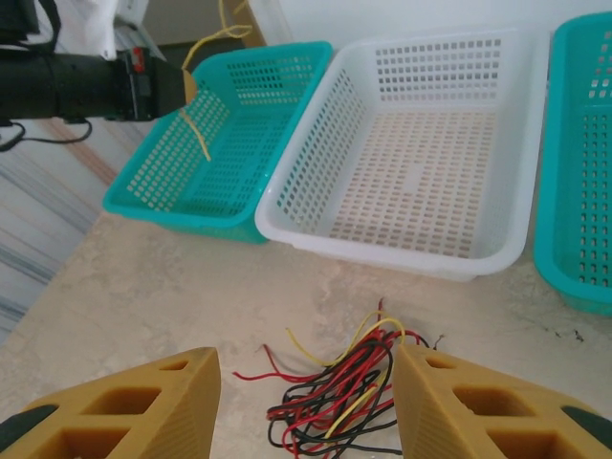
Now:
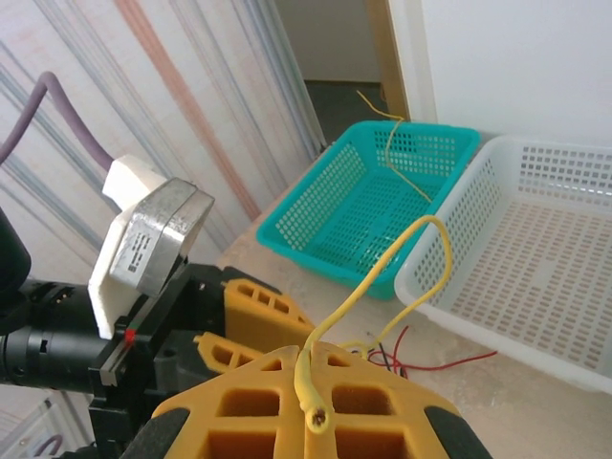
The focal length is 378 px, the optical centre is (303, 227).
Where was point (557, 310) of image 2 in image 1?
[429, 210]
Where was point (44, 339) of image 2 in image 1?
moved
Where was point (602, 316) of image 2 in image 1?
[469, 206]
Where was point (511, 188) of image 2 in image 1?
[373, 100]
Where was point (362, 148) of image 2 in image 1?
[219, 87]
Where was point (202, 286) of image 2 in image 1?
moved
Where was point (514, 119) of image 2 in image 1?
[368, 27]
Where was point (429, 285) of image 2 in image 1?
[300, 214]
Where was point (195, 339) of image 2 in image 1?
moved
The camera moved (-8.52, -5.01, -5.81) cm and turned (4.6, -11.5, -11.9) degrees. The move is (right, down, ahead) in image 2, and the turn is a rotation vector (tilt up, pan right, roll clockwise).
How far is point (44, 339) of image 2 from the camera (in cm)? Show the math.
In image 1: it moved, so can't triangulate
Estimated depth ≈ 18.5 cm
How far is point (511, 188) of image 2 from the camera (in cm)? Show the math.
In image 1: (373, 100)
Lens distortion: small
With the camera's turn undone = (373, 100) rotated by (-4.6, 11.5, 11.9) degrees = (476, 151)
Parallax in y = 151 - 188 = -37 px
Pixels from centre = 151 - 227 = -76 px
Depth = (focal length × move down - pixels from centre × move ahead) / parallax = (378 × (-5.01) - (-76) × (-5.81)) / (-37) = (-1893.78 - 441.56) / (-37) = -2335.34 / (-37) = 63.1 cm
